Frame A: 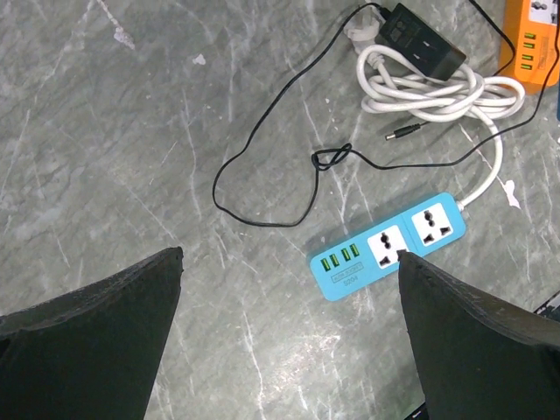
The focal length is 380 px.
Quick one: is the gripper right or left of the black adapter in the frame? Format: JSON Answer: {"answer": "left"}
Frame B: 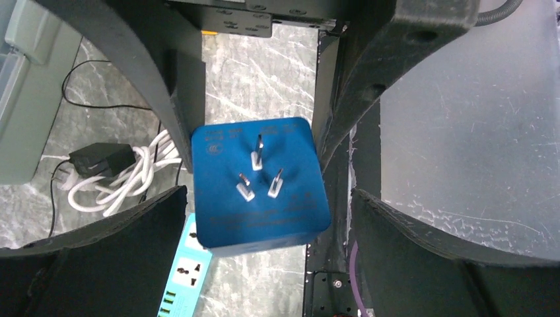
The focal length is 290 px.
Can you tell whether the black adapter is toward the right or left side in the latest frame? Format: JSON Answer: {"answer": "left"}
